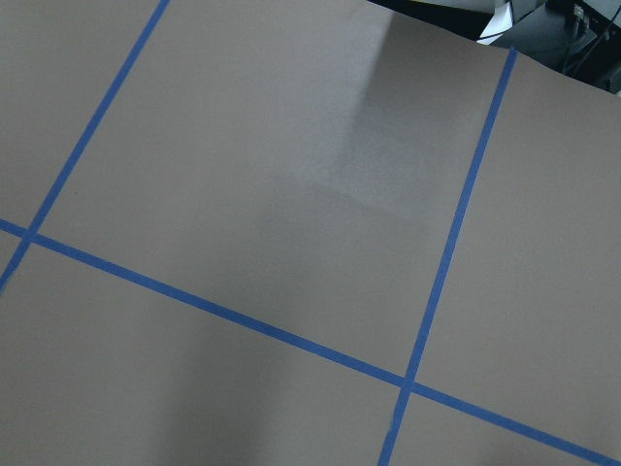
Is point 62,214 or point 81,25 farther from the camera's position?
point 81,25

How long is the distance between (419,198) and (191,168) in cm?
24.5

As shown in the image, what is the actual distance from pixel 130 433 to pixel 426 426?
276 mm

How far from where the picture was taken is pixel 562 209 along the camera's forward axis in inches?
19.44

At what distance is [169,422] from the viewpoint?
1.356 feet

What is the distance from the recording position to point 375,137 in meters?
0.498

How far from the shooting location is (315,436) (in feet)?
1.378

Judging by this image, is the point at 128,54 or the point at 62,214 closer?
the point at 62,214

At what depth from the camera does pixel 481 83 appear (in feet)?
1.719

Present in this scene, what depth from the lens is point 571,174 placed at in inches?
19.86

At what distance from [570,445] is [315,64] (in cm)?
47.6

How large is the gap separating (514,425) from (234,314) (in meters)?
0.294

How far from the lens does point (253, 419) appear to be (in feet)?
1.376

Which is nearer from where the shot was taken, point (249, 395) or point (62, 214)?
point (249, 395)

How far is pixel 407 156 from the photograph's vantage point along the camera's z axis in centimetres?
49.5

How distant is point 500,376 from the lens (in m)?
0.446

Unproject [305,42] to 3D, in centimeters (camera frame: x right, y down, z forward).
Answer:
(-0.8, -21.9, 52.0)

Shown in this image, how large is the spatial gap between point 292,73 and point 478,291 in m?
0.314

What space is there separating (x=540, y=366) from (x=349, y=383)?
0.641 feet

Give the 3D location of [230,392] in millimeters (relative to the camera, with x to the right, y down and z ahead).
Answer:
(-77, 152, 423)

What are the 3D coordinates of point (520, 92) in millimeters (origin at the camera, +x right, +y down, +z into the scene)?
(244, -162, 523)

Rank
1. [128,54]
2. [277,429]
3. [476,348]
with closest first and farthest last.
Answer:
[277,429], [476,348], [128,54]

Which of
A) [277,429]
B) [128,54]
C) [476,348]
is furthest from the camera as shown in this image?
[128,54]
